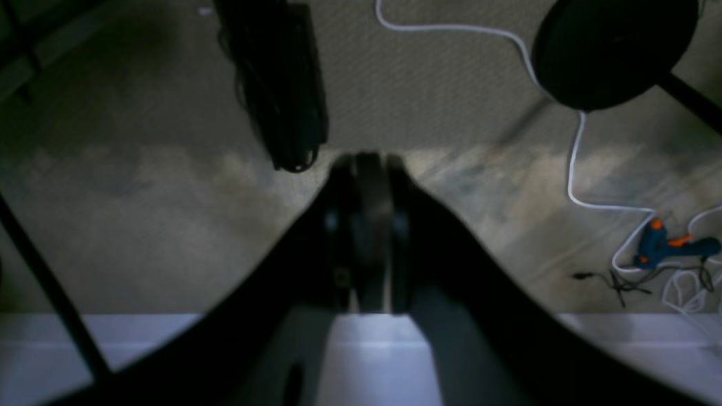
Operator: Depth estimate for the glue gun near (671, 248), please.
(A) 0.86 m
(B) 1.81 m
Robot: (A) 0.86 m
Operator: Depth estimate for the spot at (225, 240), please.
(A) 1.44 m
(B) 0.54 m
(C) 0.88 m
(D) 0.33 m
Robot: (C) 0.88 m
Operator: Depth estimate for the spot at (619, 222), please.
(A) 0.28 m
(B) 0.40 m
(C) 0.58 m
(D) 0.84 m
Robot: (D) 0.84 m
